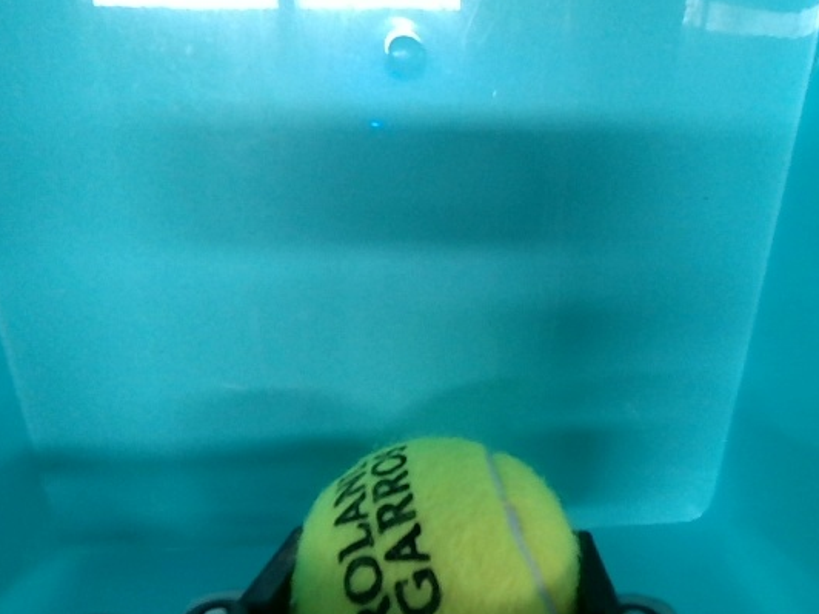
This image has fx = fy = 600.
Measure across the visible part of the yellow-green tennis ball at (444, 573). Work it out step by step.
True size: about 5.9 cm
Edge pixels: (294, 573), (578, 573)
Apparent size = 578 - 294 = 284 px
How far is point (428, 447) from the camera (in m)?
0.140
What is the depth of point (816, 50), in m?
0.165
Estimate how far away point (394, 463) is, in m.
0.133
